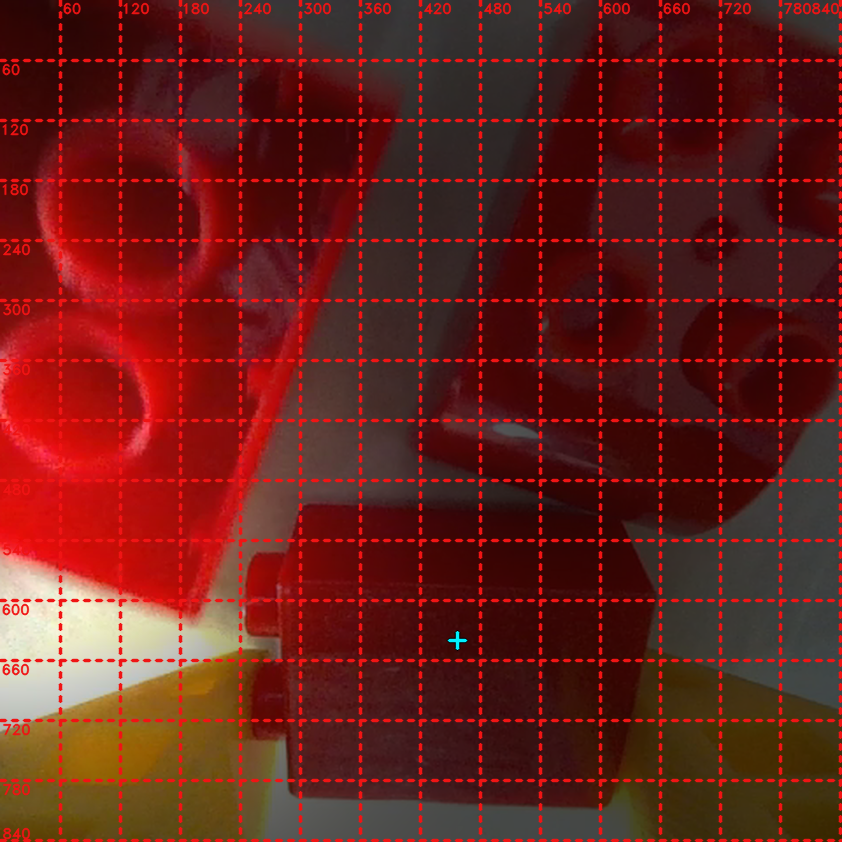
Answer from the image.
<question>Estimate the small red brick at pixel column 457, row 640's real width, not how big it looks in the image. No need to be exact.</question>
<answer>4cm</answer>
